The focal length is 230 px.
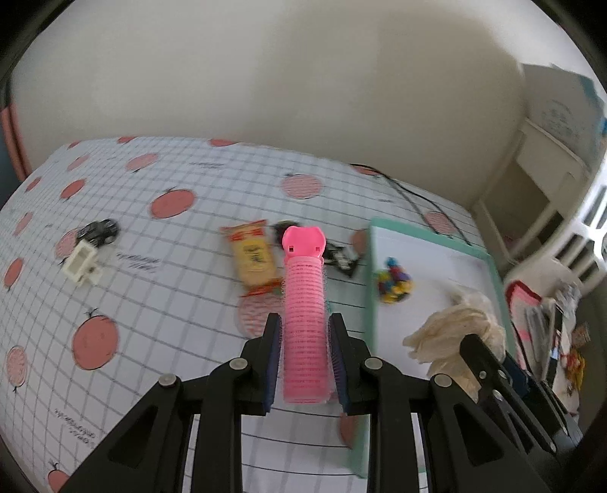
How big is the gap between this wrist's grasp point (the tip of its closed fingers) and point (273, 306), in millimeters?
105

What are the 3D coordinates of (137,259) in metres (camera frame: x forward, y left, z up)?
(0.232, 0.198, 0.002)

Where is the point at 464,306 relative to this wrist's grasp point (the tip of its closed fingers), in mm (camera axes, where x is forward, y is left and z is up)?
(13, -123, 0)

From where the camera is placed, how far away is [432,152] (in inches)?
17.42

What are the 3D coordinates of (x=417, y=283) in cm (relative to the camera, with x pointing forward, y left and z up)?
(27.3, -14.7, -2.9)

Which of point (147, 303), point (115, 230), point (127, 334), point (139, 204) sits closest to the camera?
point (127, 334)

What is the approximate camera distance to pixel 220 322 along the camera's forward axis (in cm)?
21.1

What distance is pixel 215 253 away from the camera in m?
0.26

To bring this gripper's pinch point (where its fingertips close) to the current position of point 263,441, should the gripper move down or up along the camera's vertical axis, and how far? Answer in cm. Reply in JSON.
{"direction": "down", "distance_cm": 11.7}

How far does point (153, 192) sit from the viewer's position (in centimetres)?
30.3

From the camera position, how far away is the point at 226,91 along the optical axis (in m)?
0.40

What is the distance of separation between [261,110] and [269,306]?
438 mm

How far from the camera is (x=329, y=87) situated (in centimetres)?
38.1

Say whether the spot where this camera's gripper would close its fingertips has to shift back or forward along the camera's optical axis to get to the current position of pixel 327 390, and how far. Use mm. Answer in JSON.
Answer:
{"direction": "back", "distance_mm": 29}

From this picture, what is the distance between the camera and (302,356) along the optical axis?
107 millimetres

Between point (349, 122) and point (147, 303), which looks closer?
point (147, 303)

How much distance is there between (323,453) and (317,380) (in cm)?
12.1

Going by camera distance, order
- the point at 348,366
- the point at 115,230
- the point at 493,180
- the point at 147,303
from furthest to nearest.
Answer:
1. the point at 493,180
2. the point at 115,230
3. the point at 147,303
4. the point at 348,366

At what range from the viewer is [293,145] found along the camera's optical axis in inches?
19.69

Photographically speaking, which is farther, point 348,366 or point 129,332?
point 129,332

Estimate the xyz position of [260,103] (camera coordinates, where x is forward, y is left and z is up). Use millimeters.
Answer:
(424, 92, 347)

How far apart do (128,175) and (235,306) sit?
34.4 centimetres

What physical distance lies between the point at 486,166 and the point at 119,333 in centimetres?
76.0

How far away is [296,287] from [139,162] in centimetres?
44.4

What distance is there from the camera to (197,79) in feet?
1.23

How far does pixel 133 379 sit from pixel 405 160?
0.62 m

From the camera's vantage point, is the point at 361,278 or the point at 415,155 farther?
the point at 415,155
